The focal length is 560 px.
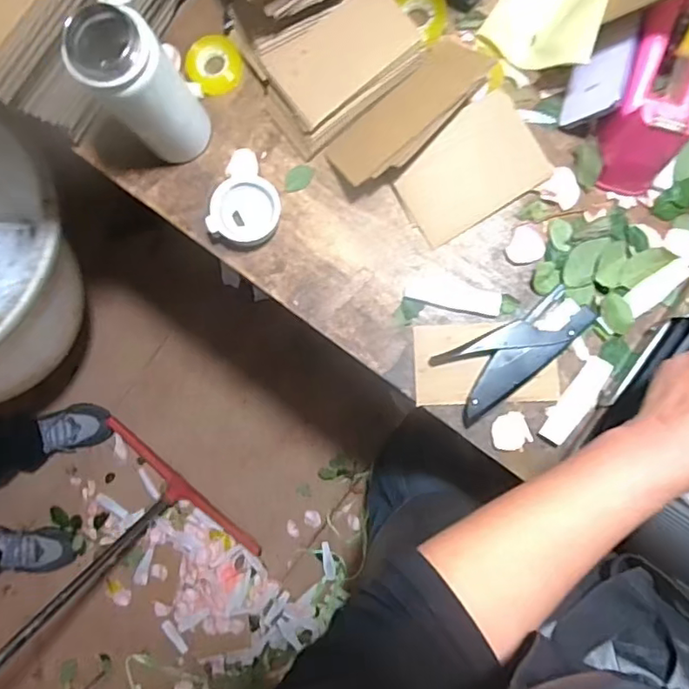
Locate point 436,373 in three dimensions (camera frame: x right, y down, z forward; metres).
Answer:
(0.091, 0.029, 0.561)

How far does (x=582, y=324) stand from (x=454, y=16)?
33.9 cm

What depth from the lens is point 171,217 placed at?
0.59 meters

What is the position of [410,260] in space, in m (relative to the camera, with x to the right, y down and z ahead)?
(0.067, -0.086, 0.573)

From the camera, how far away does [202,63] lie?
0.58 metres

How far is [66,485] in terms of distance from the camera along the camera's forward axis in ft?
4.58

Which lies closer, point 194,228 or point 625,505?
point 625,505

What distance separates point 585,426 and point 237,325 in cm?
97.2

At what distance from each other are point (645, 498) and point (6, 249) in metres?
1.24

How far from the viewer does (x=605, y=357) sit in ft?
1.82

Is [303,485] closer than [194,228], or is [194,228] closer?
[194,228]

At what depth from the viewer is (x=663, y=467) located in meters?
0.35

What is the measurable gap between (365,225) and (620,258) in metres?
0.25

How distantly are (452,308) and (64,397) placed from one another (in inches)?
46.23

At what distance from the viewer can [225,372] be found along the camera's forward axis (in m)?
1.40

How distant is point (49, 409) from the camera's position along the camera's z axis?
1375 millimetres

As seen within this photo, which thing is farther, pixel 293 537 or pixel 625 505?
pixel 293 537

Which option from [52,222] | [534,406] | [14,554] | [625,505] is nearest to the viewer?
[625,505]

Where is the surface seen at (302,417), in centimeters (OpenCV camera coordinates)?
(-10.4, 17.7, 137.7)

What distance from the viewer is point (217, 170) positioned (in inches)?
23.49

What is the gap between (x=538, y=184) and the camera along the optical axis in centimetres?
56.3

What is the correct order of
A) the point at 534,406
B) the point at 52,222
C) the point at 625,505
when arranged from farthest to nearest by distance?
the point at 52,222 > the point at 534,406 > the point at 625,505

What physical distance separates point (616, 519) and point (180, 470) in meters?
1.21
